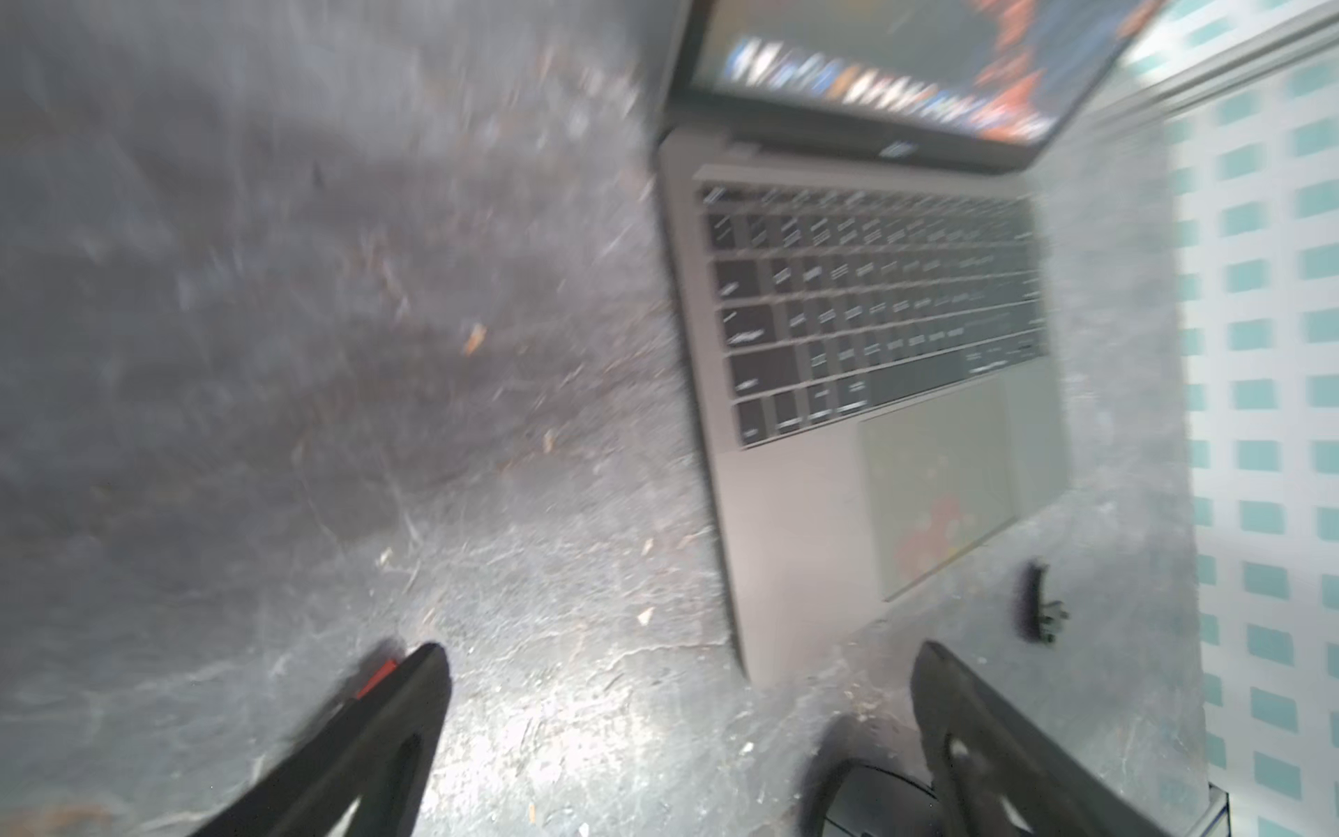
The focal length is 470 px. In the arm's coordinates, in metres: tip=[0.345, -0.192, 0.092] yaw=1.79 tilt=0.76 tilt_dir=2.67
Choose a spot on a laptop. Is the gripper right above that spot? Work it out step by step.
Laptop: pixel (858, 120)
Where the gripper would land: (560, 583)
Error right in the picture ≈ 0.135 m
Error up in the picture ≈ 0.191 m
Picture right, in the arm's axes = (cos(yaw), sin(yaw)) = (cos(1.79), sin(1.79)) = (-0.217, 0.976)
Picture up, in the arm's axes = (-sin(yaw), cos(yaw)) = (-0.976, -0.217)
Move = error right × picture right + error up × picture up = 0.135 × (-0.217, 0.976) + 0.191 × (-0.976, -0.217) = (-0.216, 0.090) m
Target = tip + move = (0.345, -0.192) + (-0.216, 0.090) = (0.129, -0.102) m
Length of the move = √((-0.216)² + 0.090²) = 0.234 m
Lined up (within 0.02 m)? 0.234 ≥ 0.02, so no
